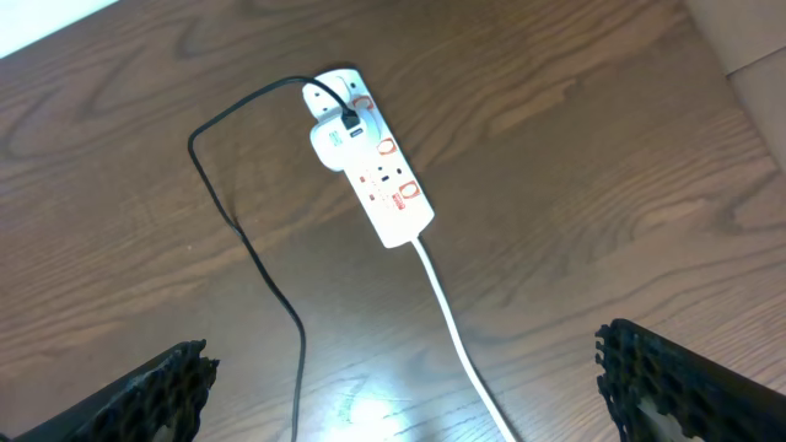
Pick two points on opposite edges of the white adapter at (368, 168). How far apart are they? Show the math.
Physical span ~ 20.8 cm
Edges: (317, 76), (409, 241)
Span in the image = sqrt((409 - 317)**2 + (241 - 76)**2) = 189 px
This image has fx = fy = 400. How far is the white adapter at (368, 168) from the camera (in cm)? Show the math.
Distance from the camera = focal length * physical span / span in the image = 400 * 20.8 / 189 = 44.0 cm
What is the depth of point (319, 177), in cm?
46.2
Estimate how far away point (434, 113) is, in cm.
46.5
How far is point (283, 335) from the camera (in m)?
0.453
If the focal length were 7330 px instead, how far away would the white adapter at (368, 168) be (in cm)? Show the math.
Distance from the camera = focal length * physical span / span in the image = 7330 * 20.8 / 189 = 806.7 cm
